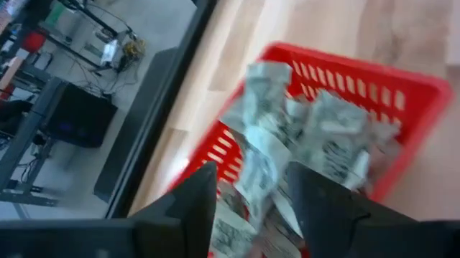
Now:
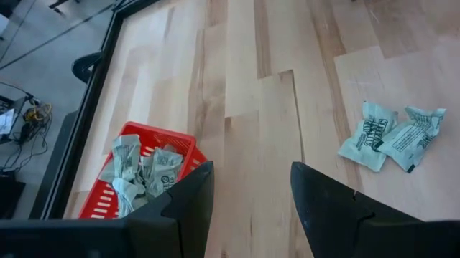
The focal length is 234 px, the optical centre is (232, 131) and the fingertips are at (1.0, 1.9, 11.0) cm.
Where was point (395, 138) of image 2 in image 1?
out of view
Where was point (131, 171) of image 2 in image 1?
[272, 120]
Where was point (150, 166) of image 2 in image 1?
[303, 120]
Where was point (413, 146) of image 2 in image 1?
out of view
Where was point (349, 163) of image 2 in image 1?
out of view
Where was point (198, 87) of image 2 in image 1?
[381, 12]
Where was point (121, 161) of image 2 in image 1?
[256, 101]
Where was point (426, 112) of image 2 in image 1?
out of view
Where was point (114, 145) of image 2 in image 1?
[248, 74]
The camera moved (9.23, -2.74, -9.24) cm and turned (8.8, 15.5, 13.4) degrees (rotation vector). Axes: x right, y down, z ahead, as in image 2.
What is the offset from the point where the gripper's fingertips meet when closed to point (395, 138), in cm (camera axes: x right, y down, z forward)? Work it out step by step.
Same point in image 1: out of view, so can't triangulate
Depth ≈ 18.4 cm
Right of the camera ≈ 13.1 cm
Down from the camera ≈ 0.6 cm
From the fingertips = (right, down, depth) − fingertips = (13.1, 0.6, 18.4) − (1.0, 1.9, 11.0) = (12.1, -1.3, 7.4) cm
Between the fingers? no
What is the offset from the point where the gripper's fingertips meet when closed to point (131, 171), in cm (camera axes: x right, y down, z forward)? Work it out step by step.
Same point in image 1: (272, 120)
Lens distortion: small
Without the rotation = (272, 120) rotated by (-8.8, -15.5, -13.4) degrees = (209, 154)
Shift in x = 209 − 131 = 78 px
Pixels from centre = 209 − 232 = -23 px
Depth = (focal length × move right − pixels from centre × move ahead) ÷ shift = (234 × 9.23 − (-23) × (-9.24)) ÷ 78 = (2159.82 − 212.52) ÷ 78 = 1947.3 ÷ 78 = 25.0 cm
Right of the camera = (x − centre x) × depth ÷ focal length = (131 − 232) × 25.0 ÷ 234 = -10.8 cm
Down from the camera = (y − centre y) × depth ÷ focal length = (171 − 131) × 25.0 ÷ 234 = 4.3 cm
From the fingertips = (right, down, depth) − fingertips = (-10.8, 4.3, 25.0) − (1.0, 1.9, 11.0) = (-11.8, 2.4, 14.0) cm
Between the fingers? no
